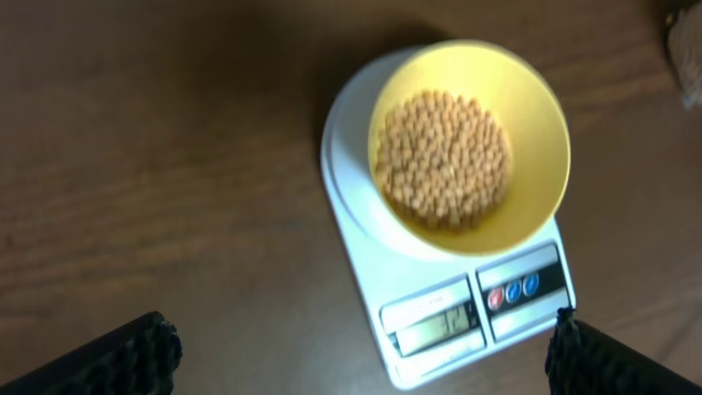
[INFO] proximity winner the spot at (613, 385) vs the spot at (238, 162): spot at (613, 385)
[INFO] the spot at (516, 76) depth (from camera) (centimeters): 23.1
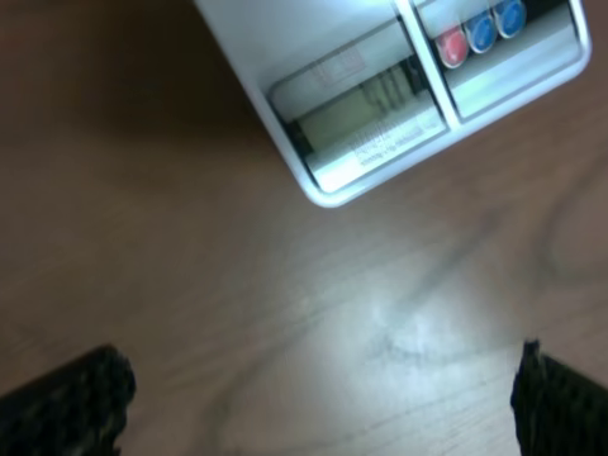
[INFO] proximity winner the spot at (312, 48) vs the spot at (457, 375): spot at (312, 48)
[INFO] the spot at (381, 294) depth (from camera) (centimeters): 21.9
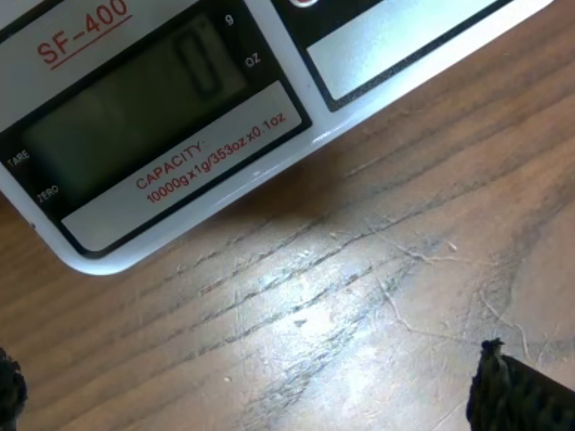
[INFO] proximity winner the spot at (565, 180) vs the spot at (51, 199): spot at (51, 199)
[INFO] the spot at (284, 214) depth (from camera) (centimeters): 14.4
